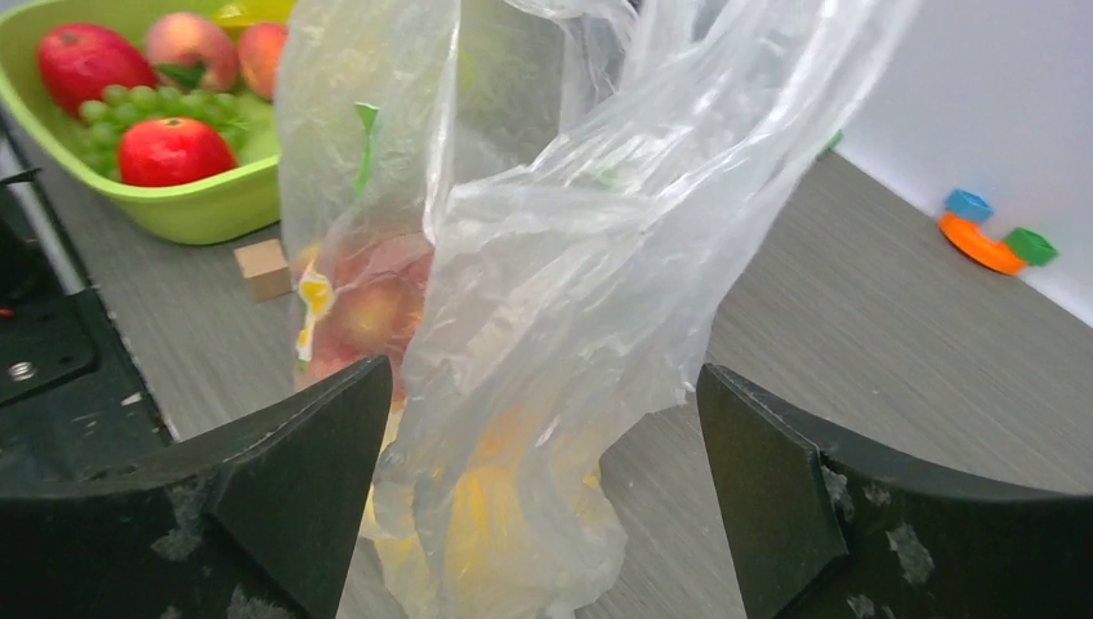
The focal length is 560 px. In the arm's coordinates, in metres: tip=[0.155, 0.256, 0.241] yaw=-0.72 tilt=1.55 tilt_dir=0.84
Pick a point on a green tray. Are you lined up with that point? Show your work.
Green tray: at (206, 212)
Where the gripper would land if lowered vertically: (490, 577)
Gap right in the picture ≈ -0.217 m
Gap up in the picture ≈ 0.217 m
Picture right, in the arm's axes = (cos(yaw), sin(yaw)) = (cos(-0.72), sin(-0.72)) = (0.752, -0.659)
Picture up, in the arm's axes = (-sin(yaw), cos(yaw)) = (0.659, 0.752)
Move = gap right * picture right + gap up * picture up = -0.217 * (0.752, -0.659) + 0.217 * (0.659, 0.752) = (-0.020, 0.306) m
Goal = tip + move = (0.155, 0.256) + (-0.020, 0.306) = (0.135, 0.562) m
Length of the move = sqrt((-0.020)^2 + 0.306^2) = 0.307 m
Lined up (within 0.02 m)? 0.307 >= 0.02, so no
